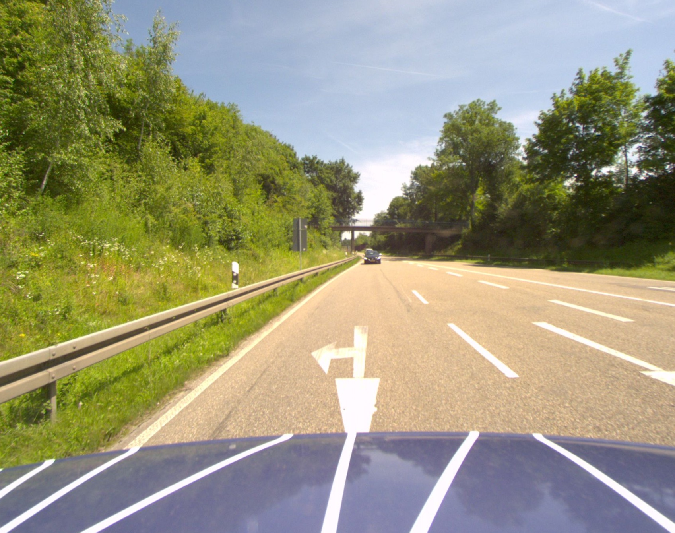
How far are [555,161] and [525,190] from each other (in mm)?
8812

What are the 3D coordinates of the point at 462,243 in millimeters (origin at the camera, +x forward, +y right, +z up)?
(54116, 19227, 3514)

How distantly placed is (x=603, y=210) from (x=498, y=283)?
17622mm

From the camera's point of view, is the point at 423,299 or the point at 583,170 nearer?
the point at 423,299

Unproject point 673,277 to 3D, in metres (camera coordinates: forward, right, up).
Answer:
(16.97, 16.42, -0.51)

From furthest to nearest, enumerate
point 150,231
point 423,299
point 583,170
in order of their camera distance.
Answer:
point 583,170 > point 150,231 > point 423,299

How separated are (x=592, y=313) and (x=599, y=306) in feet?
4.07

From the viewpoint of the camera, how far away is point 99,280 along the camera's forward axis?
8.98 meters

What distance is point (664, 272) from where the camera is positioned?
60.7ft

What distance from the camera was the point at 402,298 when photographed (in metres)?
11.9

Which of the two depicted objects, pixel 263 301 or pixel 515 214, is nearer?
pixel 263 301

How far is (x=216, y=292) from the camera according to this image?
13172mm

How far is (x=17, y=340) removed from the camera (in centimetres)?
627

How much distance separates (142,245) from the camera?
13.3 m

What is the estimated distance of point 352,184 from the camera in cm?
7430

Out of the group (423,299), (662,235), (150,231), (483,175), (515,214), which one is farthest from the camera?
(483,175)

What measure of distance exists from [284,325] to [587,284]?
12.5 metres

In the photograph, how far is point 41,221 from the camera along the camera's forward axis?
10445mm

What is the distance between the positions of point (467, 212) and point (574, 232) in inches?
1131

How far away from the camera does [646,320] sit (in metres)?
7.34

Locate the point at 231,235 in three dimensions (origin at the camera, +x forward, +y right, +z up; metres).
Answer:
(20.30, -5.81, 1.77)

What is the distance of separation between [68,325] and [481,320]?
321 inches

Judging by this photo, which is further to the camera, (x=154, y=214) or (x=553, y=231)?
(x=553, y=231)
